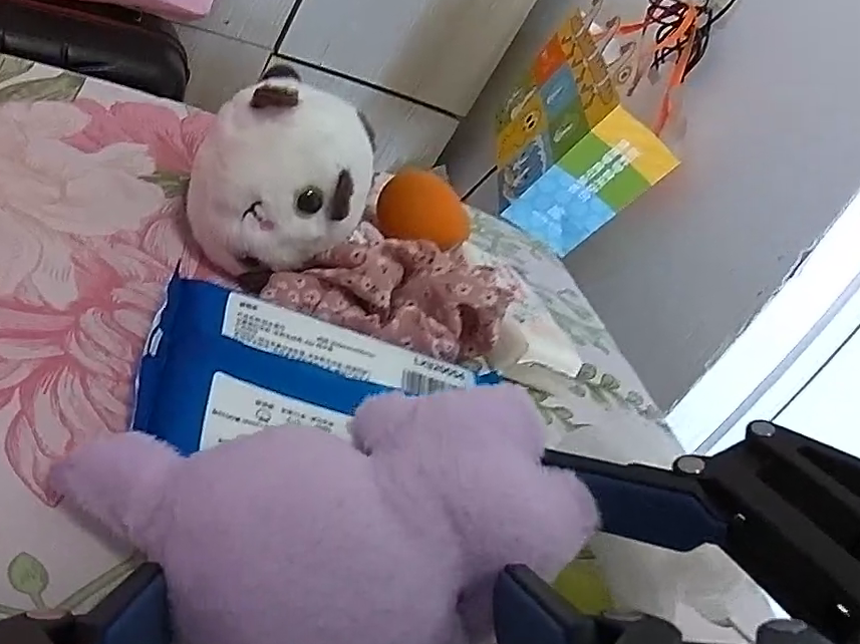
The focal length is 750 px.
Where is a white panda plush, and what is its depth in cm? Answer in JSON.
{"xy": [283, 167], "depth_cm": 25.3}
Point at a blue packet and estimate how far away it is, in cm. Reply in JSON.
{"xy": [228, 366], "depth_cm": 22.0}
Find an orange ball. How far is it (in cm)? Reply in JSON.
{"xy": [417, 203], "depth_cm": 35.4}
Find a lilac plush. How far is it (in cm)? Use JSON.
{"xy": [317, 561], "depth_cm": 14.6}
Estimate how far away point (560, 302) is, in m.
0.43
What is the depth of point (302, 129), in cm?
25.2
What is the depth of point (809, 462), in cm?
16.0
